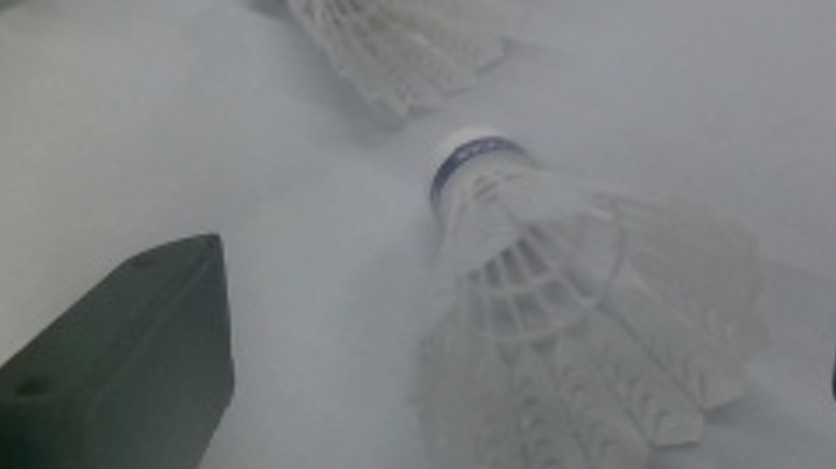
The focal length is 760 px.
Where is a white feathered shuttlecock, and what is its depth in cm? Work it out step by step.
Location: (596, 330)
Edges: (433, 296), (726, 402)
Size in the image = √((726 − 433)² + (402 − 296)²) = 312 px
Physical size ≈ 6.6 cm
Depth = focal length × physical size ÷ size in the image = 760 × 6.6 ÷ 312 = 16.1 cm
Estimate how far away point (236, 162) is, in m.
0.21
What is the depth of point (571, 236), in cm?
17.8
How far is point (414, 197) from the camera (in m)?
0.20
